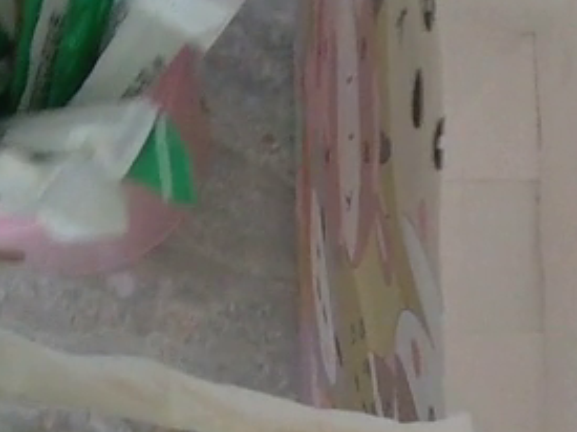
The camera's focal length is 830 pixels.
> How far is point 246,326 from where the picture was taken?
0.351 m
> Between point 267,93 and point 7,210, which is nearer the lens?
point 7,210
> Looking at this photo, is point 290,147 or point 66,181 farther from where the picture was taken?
point 290,147
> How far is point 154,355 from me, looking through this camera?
0.347 m
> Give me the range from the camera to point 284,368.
0.349 m
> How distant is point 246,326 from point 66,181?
0.209 m
